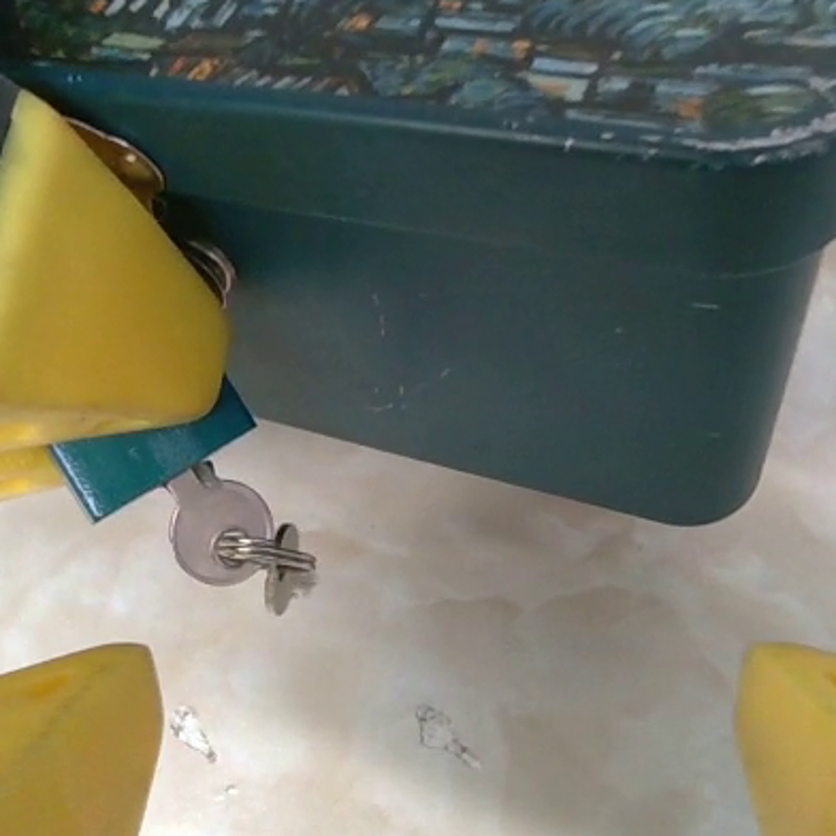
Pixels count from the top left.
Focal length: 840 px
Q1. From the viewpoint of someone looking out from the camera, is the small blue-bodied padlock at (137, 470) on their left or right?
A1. left

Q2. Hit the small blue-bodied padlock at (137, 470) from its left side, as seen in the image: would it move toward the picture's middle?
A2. yes

